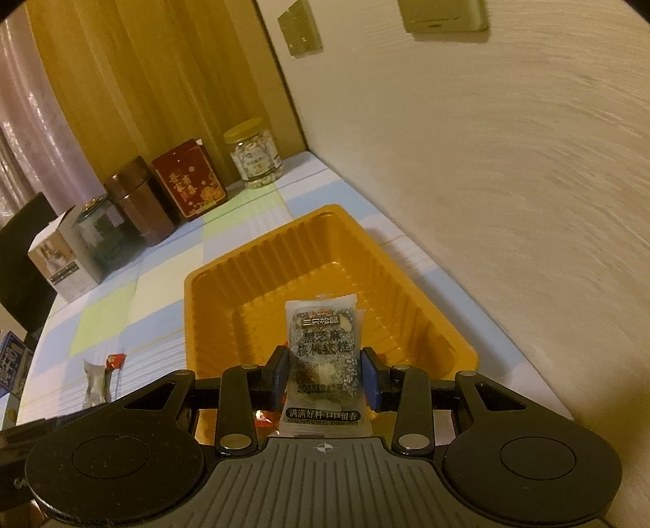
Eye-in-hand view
Does pixel (x=303, y=421) appear closer to the camera than pixel (x=174, y=254) in this picture? Yes or no? yes
Tell which is farther away: pixel (x=296, y=414) or pixel (x=365, y=73). pixel (x=365, y=73)
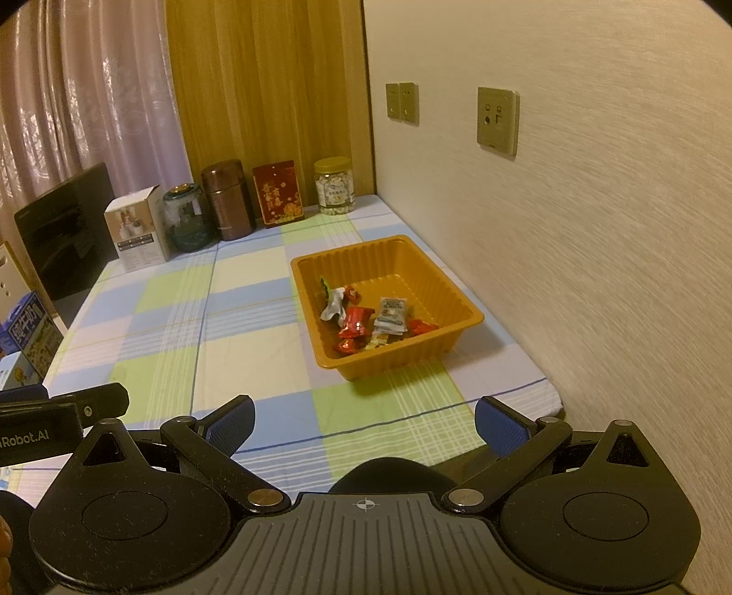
Does pixel (x=278, y=446) appear closer to the camera than pixel (x=298, y=393) in this picture? Yes or no? yes
Tell which is farther away: pixel (x=402, y=150) or pixel (x=223, y=362). pixel (x=402, y=150)
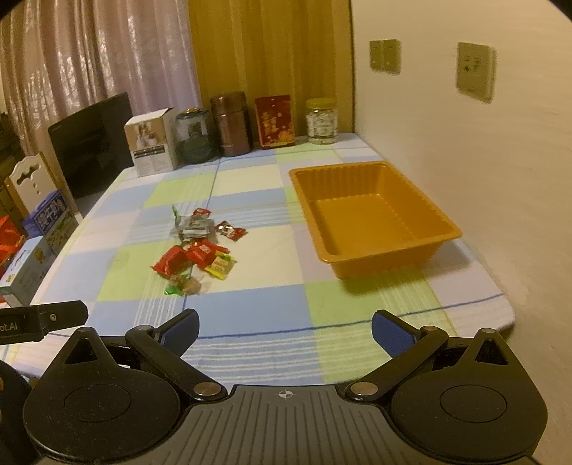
Does pixel (x=54, y=271) appear closer to the camera than pixel (x=473, y=183) in this picture? Yes or no? no
Tell which is farther away: pixel (x=197, y=60) or pixel (x=178, y=103). pixel (x=178, y=103)
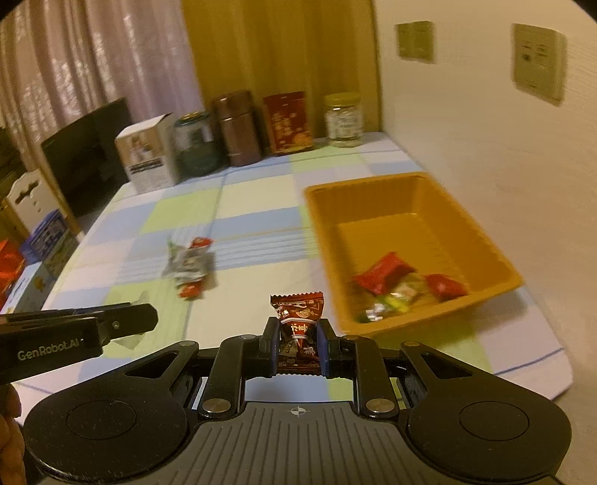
Does pixel (x=108, y=127) appear closer to the camera than pixel (x=490, y=193) in this picture? Yes or no? no
Tell which is farther away: pixel (x=280, y=57) or pixel (x=382, y=328). pixel (x=280, y=57)
